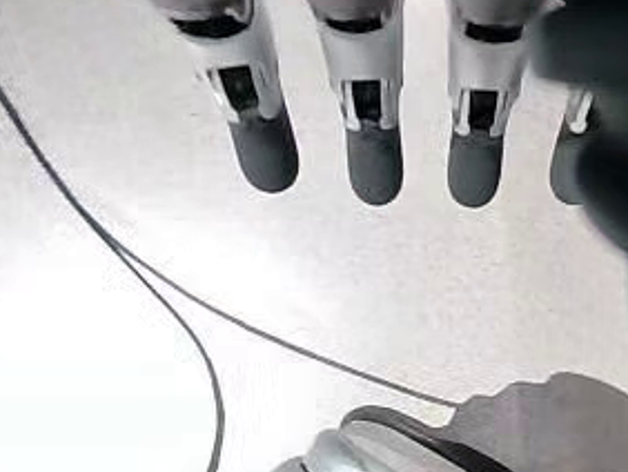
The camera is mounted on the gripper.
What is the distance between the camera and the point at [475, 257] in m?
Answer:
Roughly 0.626 metres.
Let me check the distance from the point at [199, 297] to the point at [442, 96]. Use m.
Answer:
My estimate is 0.293 metres.
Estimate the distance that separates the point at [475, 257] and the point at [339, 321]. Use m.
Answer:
About 0.141 metres.
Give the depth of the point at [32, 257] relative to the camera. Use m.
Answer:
Somewhere near 0.699 metres.
